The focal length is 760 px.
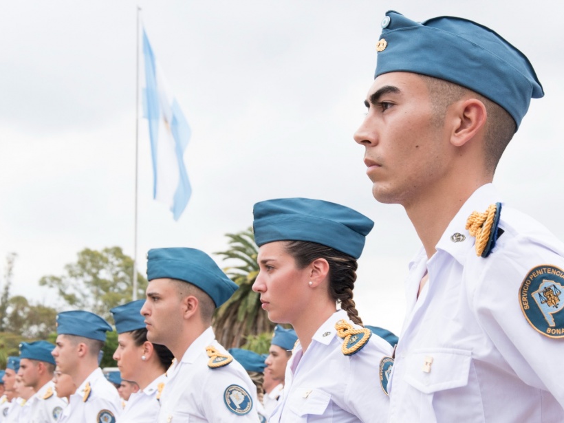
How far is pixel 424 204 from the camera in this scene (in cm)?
220

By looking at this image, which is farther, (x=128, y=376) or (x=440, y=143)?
(x=128, y=376)

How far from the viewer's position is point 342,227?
4.36 m

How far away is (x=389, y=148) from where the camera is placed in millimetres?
2187

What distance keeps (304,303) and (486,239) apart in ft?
7.88

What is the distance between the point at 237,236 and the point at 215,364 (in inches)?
1189

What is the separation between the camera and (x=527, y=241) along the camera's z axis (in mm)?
1804

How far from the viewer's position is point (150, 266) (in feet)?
19.8

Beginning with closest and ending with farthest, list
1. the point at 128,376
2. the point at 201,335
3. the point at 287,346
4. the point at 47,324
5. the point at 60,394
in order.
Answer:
1. the point at 201,335
2. the point at 128,376
3. the point at 60,394
4. the point at 287,346
5. the point at 47,324

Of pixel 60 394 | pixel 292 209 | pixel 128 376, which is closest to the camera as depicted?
pixel 292 209

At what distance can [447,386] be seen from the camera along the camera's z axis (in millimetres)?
1877

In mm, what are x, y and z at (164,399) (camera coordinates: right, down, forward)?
(-815, 1302, 5262)

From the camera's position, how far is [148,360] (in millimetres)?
6649

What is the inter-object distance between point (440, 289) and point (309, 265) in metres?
2.21

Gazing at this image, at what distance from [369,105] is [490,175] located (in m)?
0.42

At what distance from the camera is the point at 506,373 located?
1.86 meters

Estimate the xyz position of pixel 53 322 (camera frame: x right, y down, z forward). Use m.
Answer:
(-15.03, 7.35, 50.23)

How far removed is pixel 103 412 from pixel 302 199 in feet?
13.9

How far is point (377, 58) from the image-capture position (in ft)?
7.83

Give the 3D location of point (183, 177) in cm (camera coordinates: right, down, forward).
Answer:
(-288, -100, 2222)

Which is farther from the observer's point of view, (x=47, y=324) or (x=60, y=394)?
(x=47, y=324)

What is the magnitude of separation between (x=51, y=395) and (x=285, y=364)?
321 centimetres

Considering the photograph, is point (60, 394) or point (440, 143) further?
point (60, 394)
